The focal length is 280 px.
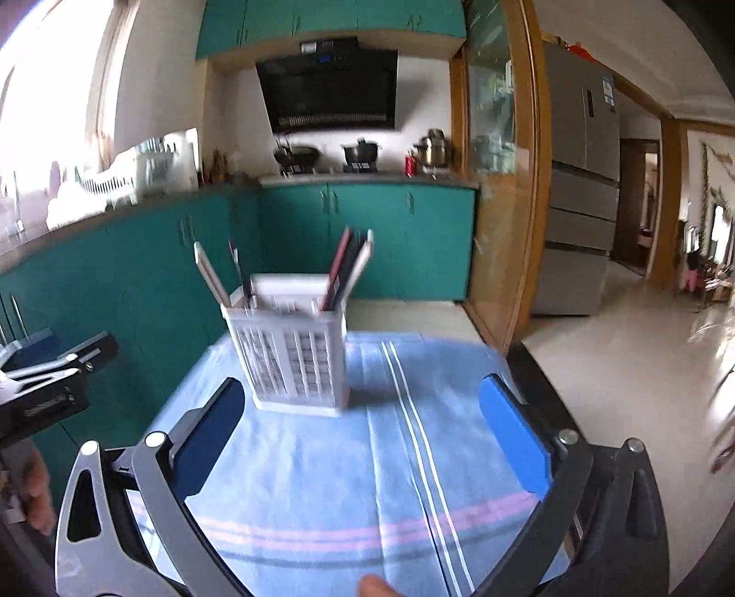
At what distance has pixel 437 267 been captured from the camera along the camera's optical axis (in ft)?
5.521

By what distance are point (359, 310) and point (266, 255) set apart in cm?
66.5

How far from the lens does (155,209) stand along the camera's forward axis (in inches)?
27.05

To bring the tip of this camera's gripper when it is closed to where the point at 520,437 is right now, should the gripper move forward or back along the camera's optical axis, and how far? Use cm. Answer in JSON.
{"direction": "back", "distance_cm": 5.7}

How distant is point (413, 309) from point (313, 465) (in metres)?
1.498

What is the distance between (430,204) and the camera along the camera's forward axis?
1523 mm

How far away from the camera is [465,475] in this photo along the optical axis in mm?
263

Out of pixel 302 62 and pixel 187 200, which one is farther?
pixel 302 62

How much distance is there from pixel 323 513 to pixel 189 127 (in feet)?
6.806

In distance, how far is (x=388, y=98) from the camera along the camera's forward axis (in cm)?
154.4

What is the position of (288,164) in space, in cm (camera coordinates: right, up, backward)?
(-47.5, 84.4, -159.7)

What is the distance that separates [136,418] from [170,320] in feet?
1.196

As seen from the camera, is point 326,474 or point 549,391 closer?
point 326,474

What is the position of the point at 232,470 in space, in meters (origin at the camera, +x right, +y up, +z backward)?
(-0.157, -0.205, -0.264)

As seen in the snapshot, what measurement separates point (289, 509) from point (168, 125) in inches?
74.53

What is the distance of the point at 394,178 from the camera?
1.465 metres

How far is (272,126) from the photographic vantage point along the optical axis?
5.624 feet

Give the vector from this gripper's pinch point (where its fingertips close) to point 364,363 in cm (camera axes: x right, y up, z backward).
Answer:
(0.0, -7.1, -33.3)

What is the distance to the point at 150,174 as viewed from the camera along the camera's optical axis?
27.73 inches

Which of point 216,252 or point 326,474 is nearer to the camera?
point 326,474

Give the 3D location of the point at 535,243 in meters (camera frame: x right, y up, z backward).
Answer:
(0.716, 0.230, -1.011)

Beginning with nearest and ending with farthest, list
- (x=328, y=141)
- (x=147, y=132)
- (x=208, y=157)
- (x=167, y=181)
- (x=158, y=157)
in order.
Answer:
(x=158, y=157), (x=167, y=181), (x=147, y=132), (x=208, y=157), (x=328, y=141)

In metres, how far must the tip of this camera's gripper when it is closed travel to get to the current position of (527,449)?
0.080

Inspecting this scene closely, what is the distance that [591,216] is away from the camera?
130.4 centimetres

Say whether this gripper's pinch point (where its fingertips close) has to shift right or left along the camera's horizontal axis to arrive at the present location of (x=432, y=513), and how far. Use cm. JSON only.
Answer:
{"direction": "right", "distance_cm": 6.9}

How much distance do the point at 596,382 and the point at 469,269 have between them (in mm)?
1034

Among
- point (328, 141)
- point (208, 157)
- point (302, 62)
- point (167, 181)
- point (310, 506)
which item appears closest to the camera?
point (310, 506)
